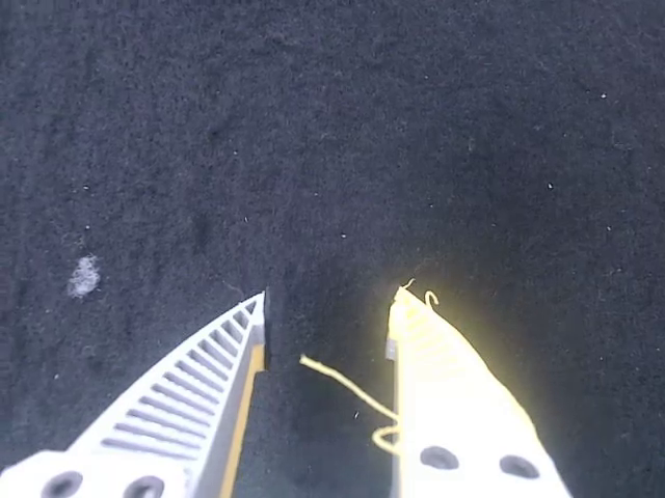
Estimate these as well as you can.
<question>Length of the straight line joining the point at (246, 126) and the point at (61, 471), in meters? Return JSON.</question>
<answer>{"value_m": 0.128}</answer>
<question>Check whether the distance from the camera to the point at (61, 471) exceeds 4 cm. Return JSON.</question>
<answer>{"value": true}</answer>
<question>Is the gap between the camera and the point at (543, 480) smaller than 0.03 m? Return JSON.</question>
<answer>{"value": false}</answer>
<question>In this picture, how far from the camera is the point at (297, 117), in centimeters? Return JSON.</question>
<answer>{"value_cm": 17.4}</answer>
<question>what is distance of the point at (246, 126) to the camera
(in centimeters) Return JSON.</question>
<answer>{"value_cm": 17.2}</answer>
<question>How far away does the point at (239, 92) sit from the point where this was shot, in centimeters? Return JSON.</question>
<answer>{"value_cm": 17.4}</answer>
